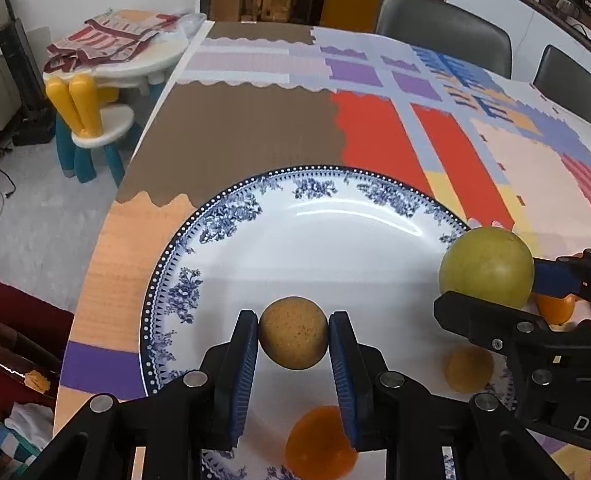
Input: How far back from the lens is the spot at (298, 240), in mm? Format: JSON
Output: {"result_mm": 186}
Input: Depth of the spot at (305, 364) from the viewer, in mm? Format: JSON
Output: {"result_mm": 110}
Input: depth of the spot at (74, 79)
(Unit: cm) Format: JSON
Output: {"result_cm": 72.3}
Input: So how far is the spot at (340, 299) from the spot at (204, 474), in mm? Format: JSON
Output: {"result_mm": 112}
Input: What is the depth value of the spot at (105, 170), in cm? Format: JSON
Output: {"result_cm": 115.7}
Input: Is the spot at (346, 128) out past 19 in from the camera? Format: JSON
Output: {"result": false}
